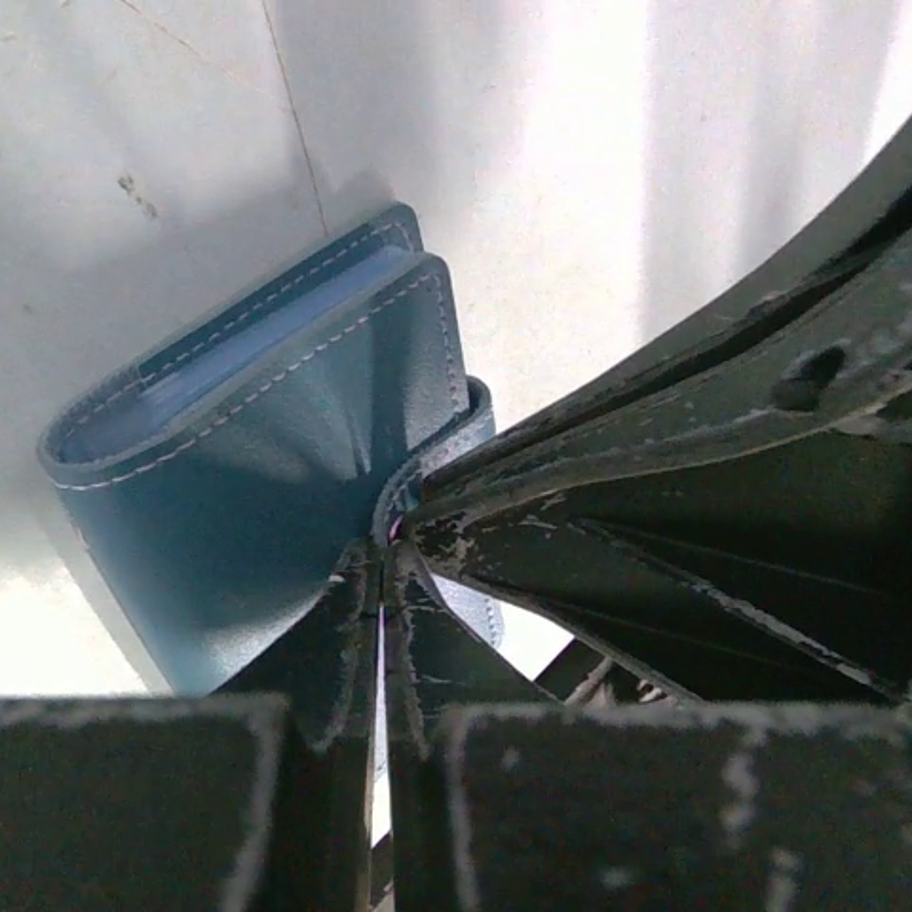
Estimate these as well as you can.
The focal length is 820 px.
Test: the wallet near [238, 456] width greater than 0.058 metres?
No.
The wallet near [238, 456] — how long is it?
0.070 metres.
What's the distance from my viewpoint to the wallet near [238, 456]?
0.121 metres.
